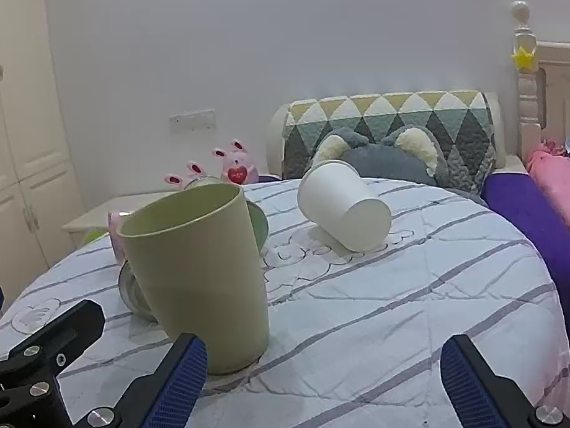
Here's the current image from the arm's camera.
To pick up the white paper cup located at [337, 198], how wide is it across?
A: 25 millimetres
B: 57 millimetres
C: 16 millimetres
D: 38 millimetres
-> B
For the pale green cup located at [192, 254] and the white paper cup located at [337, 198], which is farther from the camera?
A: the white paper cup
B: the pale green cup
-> A
